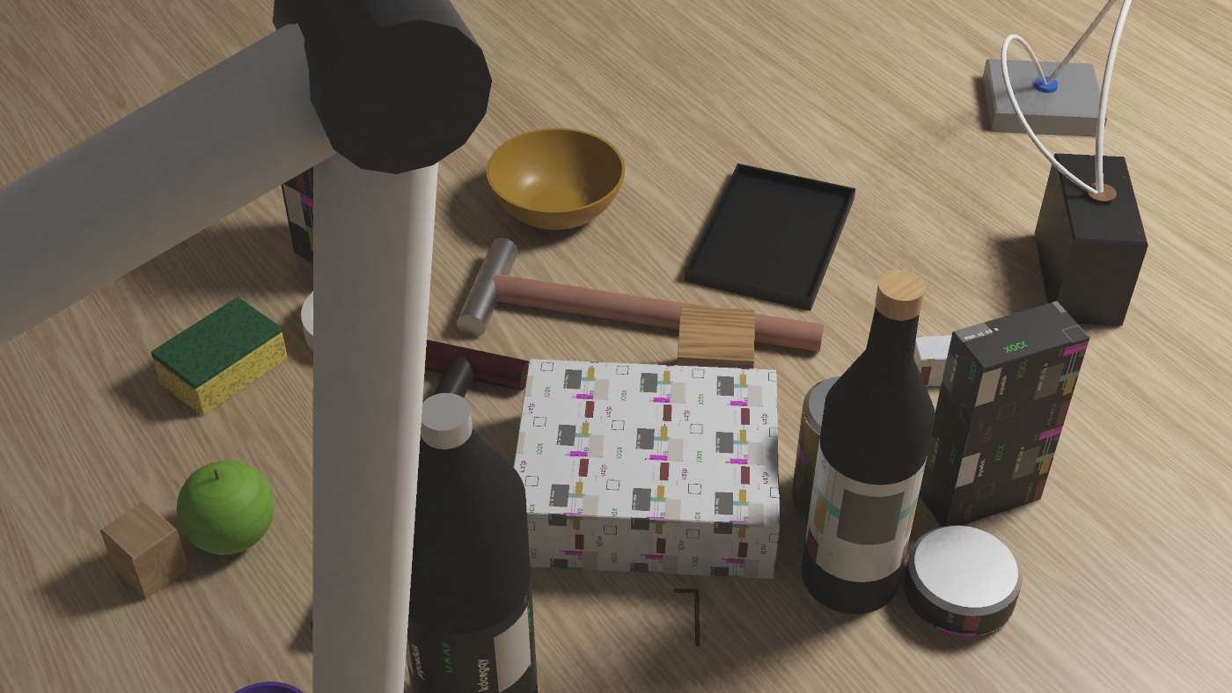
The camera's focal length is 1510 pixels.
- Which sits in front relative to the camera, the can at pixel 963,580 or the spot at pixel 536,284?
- The nearer to the camera, of the can at pixel 963,580 and the spot at pixel 536,284, is the can at pixel 963,580.
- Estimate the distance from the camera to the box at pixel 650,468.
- Looking through the camera, the box at pixel 650,468 is about 116 centimetres away.
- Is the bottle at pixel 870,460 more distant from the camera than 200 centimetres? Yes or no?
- No.
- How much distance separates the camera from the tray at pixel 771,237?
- Along the camera's viewing axis, the tray at pixel 771,237 is 146 centimetres out.
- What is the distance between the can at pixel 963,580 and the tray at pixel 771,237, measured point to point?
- The Euclidean distance from the can at pixel 963,580 to the tray at pixel 771,237 measures 45 centimetres.
